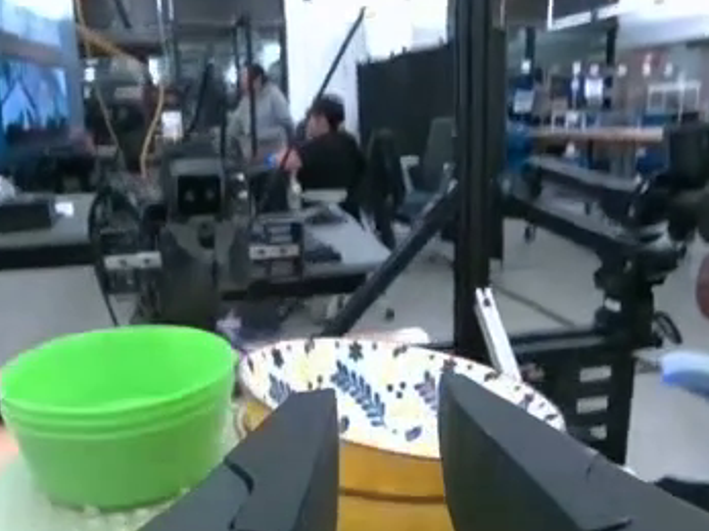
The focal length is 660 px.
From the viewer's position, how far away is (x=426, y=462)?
7.42 inches

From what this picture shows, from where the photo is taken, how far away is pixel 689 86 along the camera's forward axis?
499.8cm

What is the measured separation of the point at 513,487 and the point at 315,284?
102.9cm

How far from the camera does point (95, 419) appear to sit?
0.286 metres

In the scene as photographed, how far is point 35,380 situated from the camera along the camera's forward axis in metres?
0.349

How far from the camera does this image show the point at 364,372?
292 mm

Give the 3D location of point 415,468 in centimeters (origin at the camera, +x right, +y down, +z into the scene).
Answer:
(1.7, 5.8, 18.9)

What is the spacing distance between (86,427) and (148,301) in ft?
1.036

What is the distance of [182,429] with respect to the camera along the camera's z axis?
1.012 feet

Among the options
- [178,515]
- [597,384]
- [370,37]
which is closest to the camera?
[178,515]

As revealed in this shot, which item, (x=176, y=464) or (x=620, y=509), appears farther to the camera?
(x=176, y=464)

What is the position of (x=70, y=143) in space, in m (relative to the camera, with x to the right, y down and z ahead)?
(-0.619, -0.265, 1.410)

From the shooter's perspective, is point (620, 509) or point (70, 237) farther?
point (70, 237)

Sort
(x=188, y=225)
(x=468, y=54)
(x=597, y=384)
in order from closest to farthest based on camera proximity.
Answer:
(x=188, y=225) < (x=468, y=54) < (x=597, y=384)

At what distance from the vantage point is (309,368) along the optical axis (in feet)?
0.931

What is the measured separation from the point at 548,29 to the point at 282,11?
6.612ft

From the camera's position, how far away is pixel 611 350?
0.912 m

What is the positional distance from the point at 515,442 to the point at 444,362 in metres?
0.217

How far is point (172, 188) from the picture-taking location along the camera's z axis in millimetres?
596

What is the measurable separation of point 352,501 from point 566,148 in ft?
16.749

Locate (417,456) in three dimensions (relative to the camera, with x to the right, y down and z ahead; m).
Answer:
(0.018, 0.055, 0.188)

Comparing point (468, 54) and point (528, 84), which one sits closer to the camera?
point (468, 54)

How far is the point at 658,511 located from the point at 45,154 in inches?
53.63
